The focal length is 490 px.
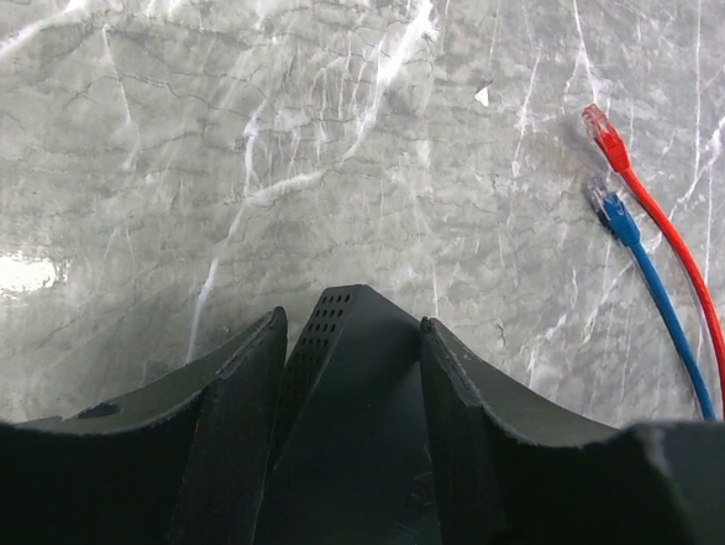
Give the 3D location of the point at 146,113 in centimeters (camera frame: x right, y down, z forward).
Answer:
(-6.2, -4.6, 14.0)

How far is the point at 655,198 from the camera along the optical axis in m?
0.283

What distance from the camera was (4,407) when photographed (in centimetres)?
11.7

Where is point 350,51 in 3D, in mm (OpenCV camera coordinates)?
(-5, -82, 179)

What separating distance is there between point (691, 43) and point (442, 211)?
0.898 feet

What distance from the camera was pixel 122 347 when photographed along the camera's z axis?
13.1 centimetres

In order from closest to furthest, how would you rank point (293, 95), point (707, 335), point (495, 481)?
point (495, 481) < point (293, 95) < point (707, 335)

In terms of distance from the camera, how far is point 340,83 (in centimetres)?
17.5

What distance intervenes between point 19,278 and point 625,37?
0.326 meters

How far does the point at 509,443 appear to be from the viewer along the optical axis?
56mm

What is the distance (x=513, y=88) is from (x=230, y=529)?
0.213 metres

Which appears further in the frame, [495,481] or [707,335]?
[707,335]

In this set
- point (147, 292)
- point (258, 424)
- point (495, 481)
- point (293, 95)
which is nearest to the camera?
point (495, 481)

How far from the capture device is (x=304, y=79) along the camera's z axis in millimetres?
168

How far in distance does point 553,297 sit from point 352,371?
12.5 centimetres

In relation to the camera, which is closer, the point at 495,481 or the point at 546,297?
the point at 495,481

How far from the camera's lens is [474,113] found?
0.210m

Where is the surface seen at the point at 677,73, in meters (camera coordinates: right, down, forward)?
(0.210, -0.133, 0.314)

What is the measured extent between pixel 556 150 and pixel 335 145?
0.126 m

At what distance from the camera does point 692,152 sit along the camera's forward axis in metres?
0.314

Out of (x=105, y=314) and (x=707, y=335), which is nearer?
(x=105, y=314)

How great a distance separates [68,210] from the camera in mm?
128

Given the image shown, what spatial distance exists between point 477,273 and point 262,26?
0.123 m
